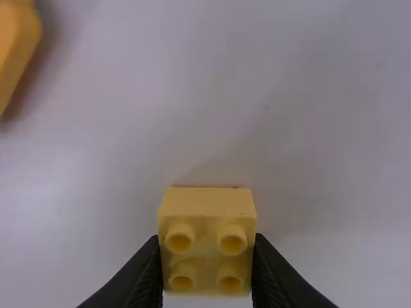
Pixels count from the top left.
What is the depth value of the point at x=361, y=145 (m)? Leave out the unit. 0.09
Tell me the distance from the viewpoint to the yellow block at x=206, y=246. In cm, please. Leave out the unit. 8
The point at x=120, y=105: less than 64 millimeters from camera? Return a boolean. false
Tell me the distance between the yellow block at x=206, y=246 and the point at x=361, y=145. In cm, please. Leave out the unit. 6
